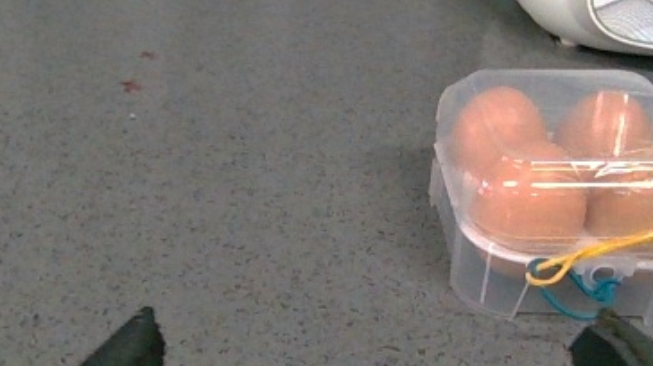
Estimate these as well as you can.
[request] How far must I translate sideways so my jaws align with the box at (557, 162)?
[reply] 8 cm right.
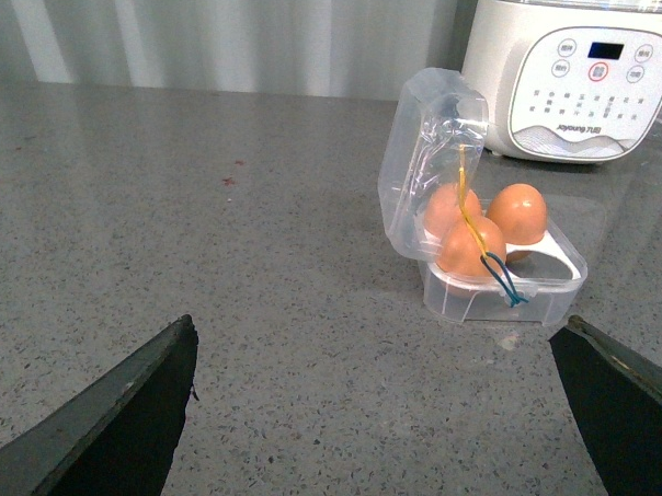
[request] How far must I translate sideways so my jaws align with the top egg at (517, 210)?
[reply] 11 cm right.
